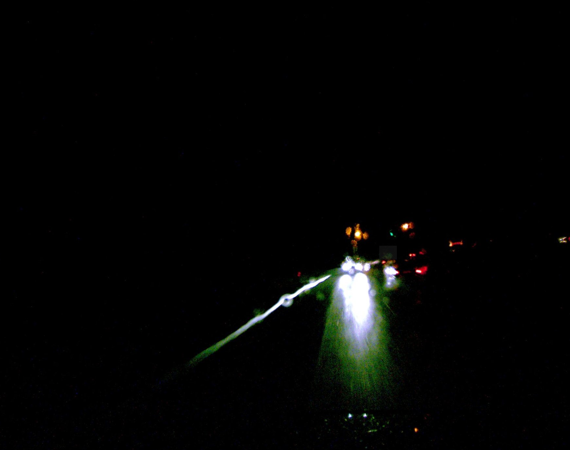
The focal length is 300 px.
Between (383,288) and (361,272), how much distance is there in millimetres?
15627

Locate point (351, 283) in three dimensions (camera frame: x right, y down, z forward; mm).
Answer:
(4071, 3649, 18011)

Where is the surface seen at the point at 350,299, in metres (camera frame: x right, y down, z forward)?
(2.51, 2.91, 11.24)

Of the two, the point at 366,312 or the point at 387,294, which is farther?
the point at 387,294

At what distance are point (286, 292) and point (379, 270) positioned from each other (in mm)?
20828

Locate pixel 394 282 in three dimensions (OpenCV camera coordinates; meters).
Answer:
(6.27, 3.27, 16.24)

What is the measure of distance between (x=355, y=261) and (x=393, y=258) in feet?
42.1

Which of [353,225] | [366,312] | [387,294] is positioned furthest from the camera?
[353,225]

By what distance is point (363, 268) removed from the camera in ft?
103

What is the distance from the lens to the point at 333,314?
8849 millimetres

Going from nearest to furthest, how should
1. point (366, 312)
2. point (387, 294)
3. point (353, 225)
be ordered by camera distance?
point (366, 312), point (387, 294), point (353, 225)

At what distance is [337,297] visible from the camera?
12226 mm

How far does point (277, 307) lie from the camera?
10.1 metres

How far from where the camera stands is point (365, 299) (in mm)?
11126

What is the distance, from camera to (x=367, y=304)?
387 inches

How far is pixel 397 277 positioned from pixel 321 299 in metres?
5.53

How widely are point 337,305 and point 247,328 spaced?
416 cm

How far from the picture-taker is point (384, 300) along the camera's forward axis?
10356 mm

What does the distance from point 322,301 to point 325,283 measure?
29.9 feet

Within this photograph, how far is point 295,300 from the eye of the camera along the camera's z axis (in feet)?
40.5

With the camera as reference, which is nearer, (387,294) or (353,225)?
(387,294)

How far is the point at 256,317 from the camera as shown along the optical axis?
8.23 m
